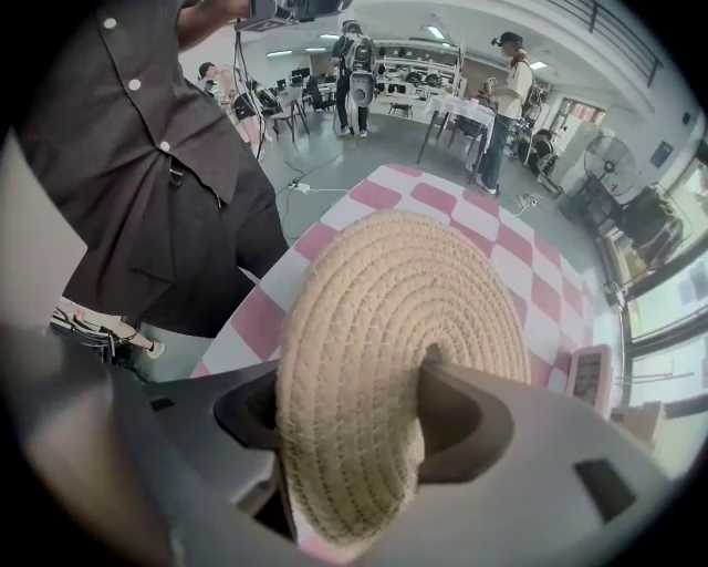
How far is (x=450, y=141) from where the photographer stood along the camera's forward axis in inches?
81.95

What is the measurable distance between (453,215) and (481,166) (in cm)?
209.6

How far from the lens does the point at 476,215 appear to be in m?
0.243

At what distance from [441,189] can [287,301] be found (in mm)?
322

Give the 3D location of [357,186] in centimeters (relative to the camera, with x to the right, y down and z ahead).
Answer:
(-0.2, -17.1, 28.4)

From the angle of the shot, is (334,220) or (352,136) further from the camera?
(352,136)

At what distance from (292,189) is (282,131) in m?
2.406

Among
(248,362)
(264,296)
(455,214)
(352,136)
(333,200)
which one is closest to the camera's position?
(248,362)

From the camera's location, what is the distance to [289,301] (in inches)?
7.63

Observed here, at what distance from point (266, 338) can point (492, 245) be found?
0.343 meters

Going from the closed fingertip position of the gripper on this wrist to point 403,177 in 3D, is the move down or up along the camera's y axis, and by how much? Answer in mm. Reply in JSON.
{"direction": "up", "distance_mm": 252}

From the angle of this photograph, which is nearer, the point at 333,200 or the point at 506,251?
the point at 506,251

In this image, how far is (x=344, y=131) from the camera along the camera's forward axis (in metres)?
2.166

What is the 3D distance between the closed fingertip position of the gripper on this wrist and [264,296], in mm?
151

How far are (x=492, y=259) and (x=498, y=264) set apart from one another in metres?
0.011

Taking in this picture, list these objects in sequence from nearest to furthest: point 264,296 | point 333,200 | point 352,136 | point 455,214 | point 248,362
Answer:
1. point 248,362
2. point 264,296
3. point 455,214
4. point 333,200
5. point 352,136

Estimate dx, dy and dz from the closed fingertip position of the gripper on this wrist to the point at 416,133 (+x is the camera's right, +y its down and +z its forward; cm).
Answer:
(99.3, -256.4, 212.9)

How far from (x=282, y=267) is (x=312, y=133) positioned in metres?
3.319

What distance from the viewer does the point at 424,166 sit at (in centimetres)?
169.0

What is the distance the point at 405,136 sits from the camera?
2137mm

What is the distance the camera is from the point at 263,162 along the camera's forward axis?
187.3cm

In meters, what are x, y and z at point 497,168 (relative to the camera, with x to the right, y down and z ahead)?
(1.469, -1.176, 1.266)

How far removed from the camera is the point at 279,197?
1.458 metres

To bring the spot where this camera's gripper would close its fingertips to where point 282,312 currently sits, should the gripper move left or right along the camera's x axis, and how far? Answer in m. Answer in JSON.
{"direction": "left", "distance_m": 0.085}

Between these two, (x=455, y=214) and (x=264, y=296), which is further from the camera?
(x=455, y=214)

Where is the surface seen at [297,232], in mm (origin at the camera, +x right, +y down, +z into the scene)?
(-500, -381, 1266)

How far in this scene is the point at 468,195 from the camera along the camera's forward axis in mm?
267
